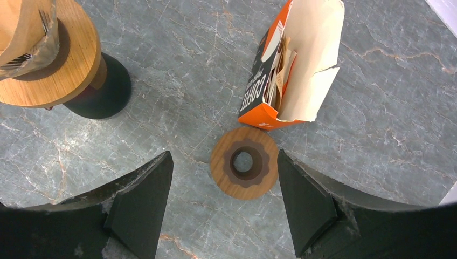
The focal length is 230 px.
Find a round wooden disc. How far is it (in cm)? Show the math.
Position in the image: (244, 186)
Edges: (243, 199), (245, 127)
Apparent size = √((245 - 243)² + (199 - 127)²) = 72 px
True size ≈ 9.8 cm
Distance = focal length × true size / apparent size = 230 × 9.8 / 72 = 31.3 cm
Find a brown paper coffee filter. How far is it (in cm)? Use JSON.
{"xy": [22, 32], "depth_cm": 11.6}
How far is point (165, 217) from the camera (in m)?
0.328
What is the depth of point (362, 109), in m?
0.385
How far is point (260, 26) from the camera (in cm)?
36.7
